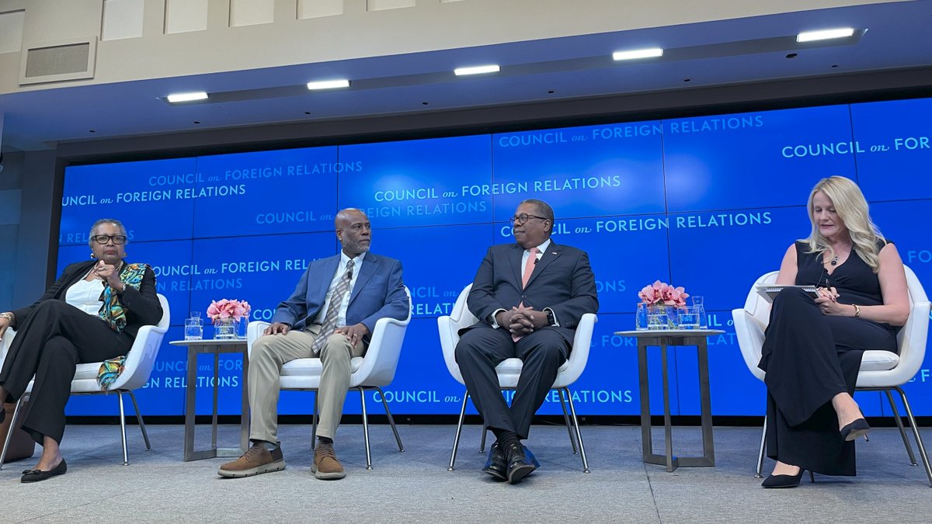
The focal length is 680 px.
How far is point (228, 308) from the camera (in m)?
3.562
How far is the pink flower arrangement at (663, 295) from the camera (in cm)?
305.9
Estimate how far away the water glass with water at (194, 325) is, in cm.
349.4
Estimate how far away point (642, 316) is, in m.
3.102
